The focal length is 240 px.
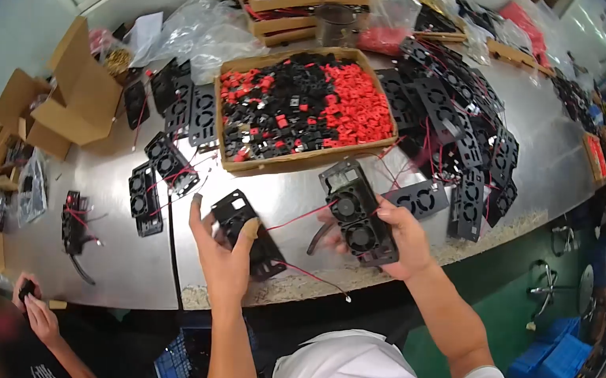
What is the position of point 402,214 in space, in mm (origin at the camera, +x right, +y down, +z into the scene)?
(115, 29, 263)

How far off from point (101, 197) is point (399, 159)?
24.08 inches

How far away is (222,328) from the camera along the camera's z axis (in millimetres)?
271

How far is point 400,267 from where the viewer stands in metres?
0.28

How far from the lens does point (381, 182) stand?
404 mm

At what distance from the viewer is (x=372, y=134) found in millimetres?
404

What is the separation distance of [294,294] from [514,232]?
49.9cm

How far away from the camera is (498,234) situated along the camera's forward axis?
0.38 m

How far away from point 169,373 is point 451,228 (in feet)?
3.67

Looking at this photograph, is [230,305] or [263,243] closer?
[230,305]

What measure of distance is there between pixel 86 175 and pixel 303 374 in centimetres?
63.8

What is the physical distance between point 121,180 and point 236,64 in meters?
0.34

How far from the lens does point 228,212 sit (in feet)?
1.12

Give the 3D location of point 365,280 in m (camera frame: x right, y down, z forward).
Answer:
(0.101, 0.146, 0.361)

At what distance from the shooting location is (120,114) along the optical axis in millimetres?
438

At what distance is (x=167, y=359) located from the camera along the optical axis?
0.70 meters

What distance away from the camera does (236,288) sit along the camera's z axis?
284 millimetres

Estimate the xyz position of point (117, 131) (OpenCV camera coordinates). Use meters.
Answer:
(-0.426, -0.144, 0.430)

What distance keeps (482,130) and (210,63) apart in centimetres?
55.5
